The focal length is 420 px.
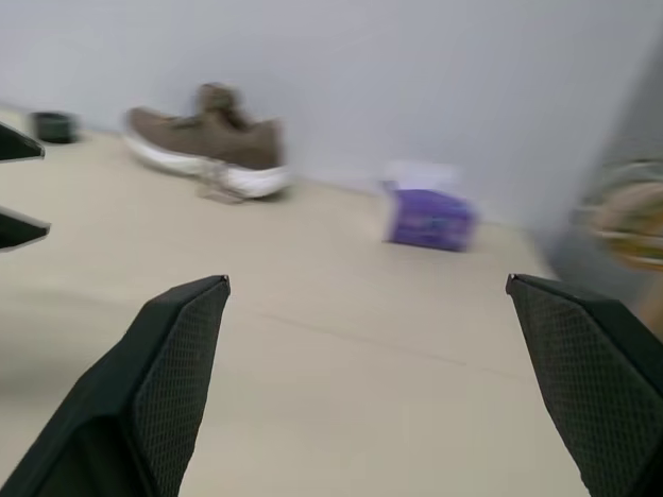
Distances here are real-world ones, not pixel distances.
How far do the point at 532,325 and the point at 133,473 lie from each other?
8.2 cm

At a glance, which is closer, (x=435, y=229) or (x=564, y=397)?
(x=564, y=397)

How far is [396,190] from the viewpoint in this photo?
61.2 centimetres

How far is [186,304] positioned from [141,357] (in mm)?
16

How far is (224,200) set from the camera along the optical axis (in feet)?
1.919

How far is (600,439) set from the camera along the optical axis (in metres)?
0.069

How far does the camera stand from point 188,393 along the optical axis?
2.99 inches

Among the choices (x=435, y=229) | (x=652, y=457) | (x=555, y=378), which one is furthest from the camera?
(x=435, y=229)

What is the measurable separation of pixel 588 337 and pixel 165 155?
0.606 m

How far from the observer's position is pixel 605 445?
0.068 m

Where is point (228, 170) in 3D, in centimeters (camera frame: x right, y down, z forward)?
(-14.5, -11.1, 59.2)

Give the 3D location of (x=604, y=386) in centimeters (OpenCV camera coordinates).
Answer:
(4.4, 2.2, 6.8)

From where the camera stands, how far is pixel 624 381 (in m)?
0.063

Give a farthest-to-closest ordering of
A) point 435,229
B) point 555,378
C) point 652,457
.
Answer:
point 435,229 → point 555,378 → point 652,457

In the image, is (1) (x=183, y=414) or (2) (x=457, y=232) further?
(2) (x=457, y=232)

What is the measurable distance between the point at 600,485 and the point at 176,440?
0.070m

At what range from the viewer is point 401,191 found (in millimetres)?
604

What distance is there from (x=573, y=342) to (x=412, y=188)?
58.0 cm

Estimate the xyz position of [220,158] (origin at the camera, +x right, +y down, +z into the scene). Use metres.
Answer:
(-0.156, -0.127, 0.589)

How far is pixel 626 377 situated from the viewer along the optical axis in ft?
0.206

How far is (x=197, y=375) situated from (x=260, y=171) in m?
0.545

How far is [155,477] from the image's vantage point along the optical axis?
6.3 centimetres
